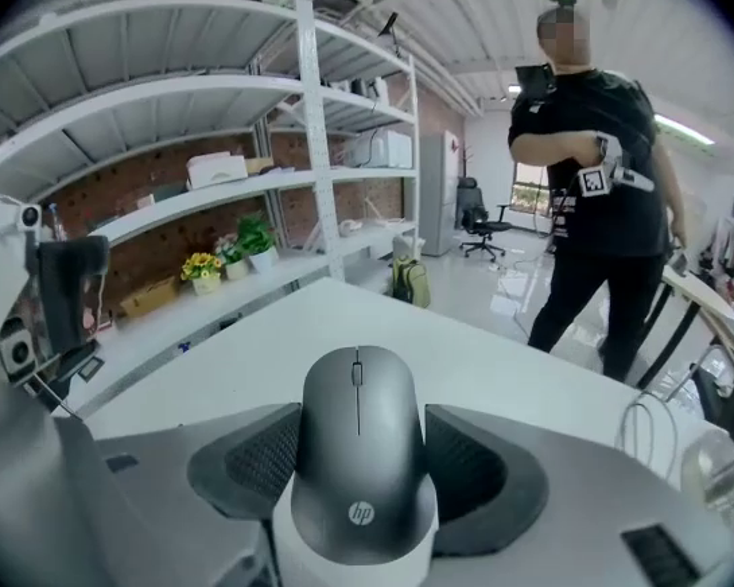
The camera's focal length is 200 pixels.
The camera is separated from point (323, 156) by 88 cm.
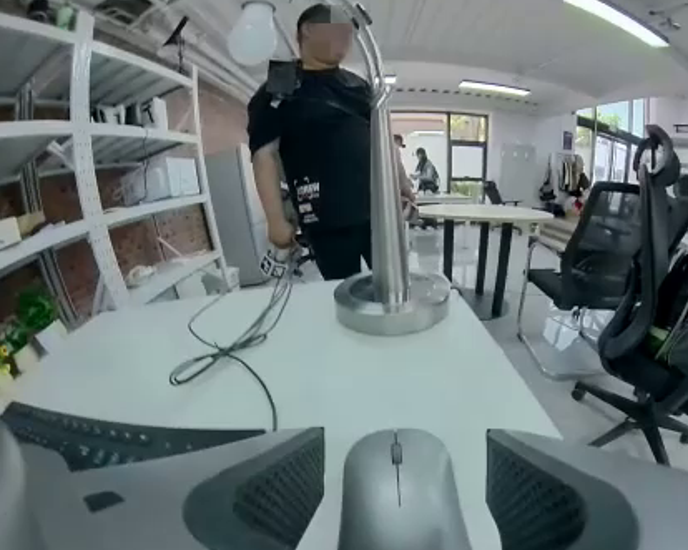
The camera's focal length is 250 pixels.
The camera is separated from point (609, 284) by 76 cm.
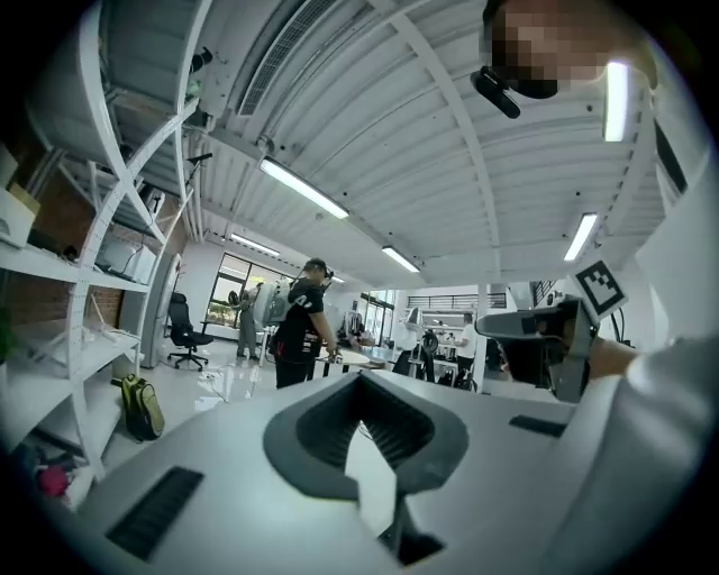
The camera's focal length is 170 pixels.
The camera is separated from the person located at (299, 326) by 122 cm.
